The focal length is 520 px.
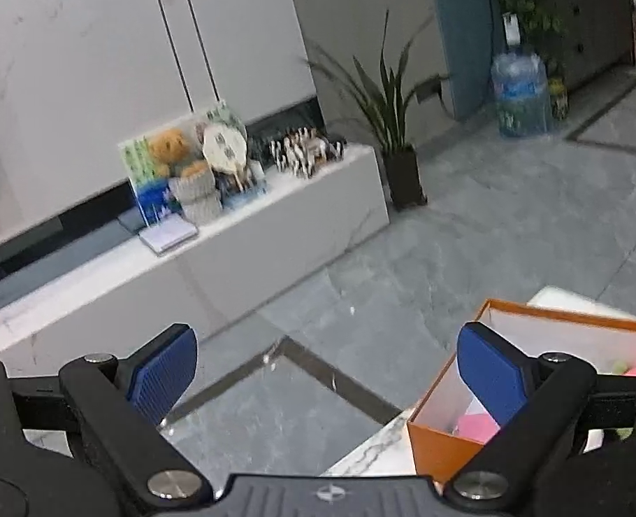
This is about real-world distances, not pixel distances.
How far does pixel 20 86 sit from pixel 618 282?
71.32 inches

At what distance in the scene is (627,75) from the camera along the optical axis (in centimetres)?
277.4

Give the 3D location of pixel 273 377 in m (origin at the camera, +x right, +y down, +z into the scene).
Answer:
(-0.120, 0.322, 1.383)

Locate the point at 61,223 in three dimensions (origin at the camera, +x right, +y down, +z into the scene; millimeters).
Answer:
(-805, -95, 1491)

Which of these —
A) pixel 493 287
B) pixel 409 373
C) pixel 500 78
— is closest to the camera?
pixel 409 373

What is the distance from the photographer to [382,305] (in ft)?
5.046

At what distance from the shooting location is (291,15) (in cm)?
174.1

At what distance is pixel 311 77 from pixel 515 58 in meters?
1.007

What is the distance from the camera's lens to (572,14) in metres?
2.268

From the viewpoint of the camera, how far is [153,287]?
144.3 cm

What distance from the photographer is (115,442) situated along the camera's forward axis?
7.2cm

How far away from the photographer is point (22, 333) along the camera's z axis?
1270 mm

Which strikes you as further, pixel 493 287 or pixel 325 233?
pixel 325 233

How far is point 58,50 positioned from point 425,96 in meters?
1.573

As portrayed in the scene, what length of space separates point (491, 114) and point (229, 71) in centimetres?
151.3

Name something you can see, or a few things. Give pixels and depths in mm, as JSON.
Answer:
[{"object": "orange-edged white box", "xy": [600, 326], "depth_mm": 533}]

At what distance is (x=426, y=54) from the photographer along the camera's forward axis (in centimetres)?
218.5

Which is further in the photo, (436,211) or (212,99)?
(436,211)
